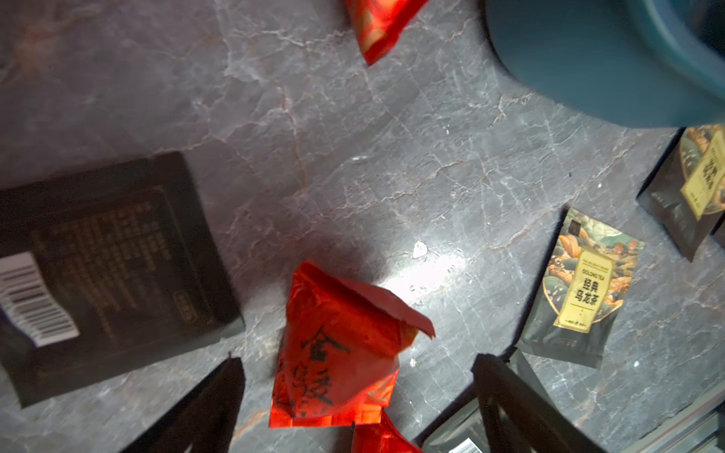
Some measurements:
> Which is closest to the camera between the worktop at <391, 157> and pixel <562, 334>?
the worktop at <391, 157>
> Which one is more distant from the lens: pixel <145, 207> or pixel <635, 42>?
pixel <145, 207>
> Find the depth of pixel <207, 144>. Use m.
0.105 meters
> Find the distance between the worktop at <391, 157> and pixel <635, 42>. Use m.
0.085 meters
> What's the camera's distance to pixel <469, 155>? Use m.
0.134 meters
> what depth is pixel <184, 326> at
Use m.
0.113 meters
